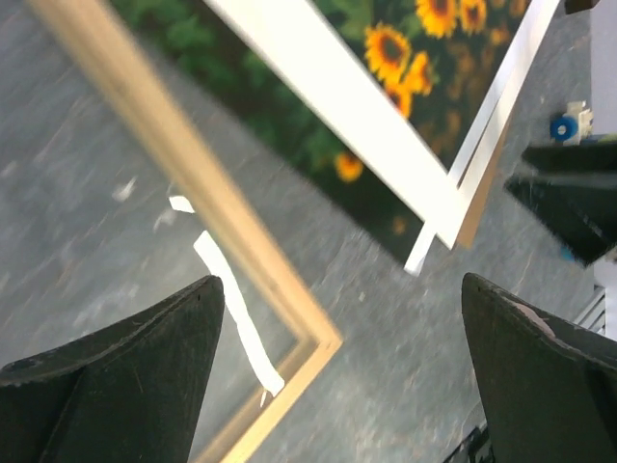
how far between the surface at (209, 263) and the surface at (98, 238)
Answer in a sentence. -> A string stretched from the surface at (209, 263) to the surface at (98, 238) would measure 0.058 m.
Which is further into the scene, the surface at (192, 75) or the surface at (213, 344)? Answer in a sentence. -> Of the surface at (192, 75) and the surface at (213, 344), the camera is farther from the surface at (192, 75).
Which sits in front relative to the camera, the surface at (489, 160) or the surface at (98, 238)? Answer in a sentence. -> Of the surface at (489, 160) and the surface at (98, 238), nearest the camera position is the surface at (98, 238).
